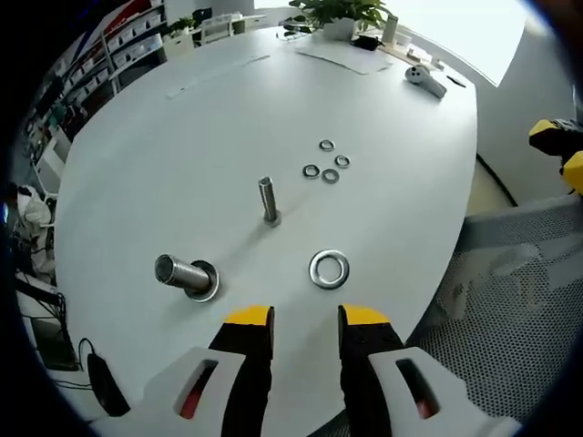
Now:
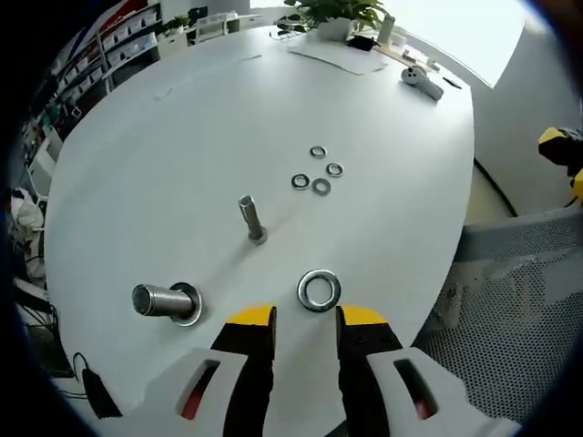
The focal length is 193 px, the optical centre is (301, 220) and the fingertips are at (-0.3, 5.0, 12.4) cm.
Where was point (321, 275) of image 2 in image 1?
[331, 255]
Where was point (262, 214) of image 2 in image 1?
[276, 199]
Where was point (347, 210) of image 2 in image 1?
[354, 198]
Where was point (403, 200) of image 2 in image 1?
[407, 192]
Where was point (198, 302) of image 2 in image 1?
[214, 279]
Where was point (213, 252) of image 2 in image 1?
[230, 233]
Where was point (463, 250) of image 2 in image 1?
[464, 240]
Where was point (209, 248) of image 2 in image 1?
[225, 230]
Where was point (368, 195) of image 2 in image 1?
[374, 185]
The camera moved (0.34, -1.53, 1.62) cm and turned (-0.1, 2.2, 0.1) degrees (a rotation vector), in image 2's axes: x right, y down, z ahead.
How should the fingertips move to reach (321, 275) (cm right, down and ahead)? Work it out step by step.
Match in image 1: (331, 255)
Lens distortion: small
Without the rotation = (331, 255) rotated by (0.1, -2.2, -0.1) degrees = (324, 254)
Parallax in y = 254 - 275 = -21 px
Pixels from centre = 254 - 220 = 34 px
Depth = (focal length · move down - pixels from centre · move ahead) / parallax = (193 · (-1.53) - 34 · 1.62) / (-21) = (-295.29 - 55.08) / (-21) = -350.37 / (-21) = 16.7 cm
Right of the camera ≈ 1.8 cm
Down from the camera ≈ 5.0 cm
Offset = (right, down, depth) - fingertips = (1.8, 5.0, 16.7) - (-0.3, 5.0, 12.4) = (2.1, 0.0, 4.3) cm
Between the fingers? no
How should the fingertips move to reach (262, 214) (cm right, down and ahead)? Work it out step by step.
Match in image 1: (276, 199)
Lens distortion: small
Without the rotation = (276, 199) rotated by (0.1, -2.2, -0.1) degrees = (268, 199)
Parallax in y = 199 - 214 = -15 px
Pixels from centre = 199 - 220 = -21 px
Depth = (focal length · move down - pixels from centre · move ahead) / parallax = (193 · (-1.53) - (-21) · 1.62) / (-15) = (-295.29 - (-34.02)) / (-15) = -261.27 / (-15) = 17.4 cm
Right of the camera = (x - centre x) · depth / focal length = (262 - 301) · 17.4 / 193 = -3.5 cm
Down from the camera = (y - centre y) · depth / focal length = (214 - 220) · 17.4 / 193 = -0.5 cm
Offset = (right, down, depth) - fingertips = (-3.5, -0.5, 17.4) - (-0.3, 5.0, 12.4) = (-3.2, -5.5, 5.0) cm
Between the fingers? no
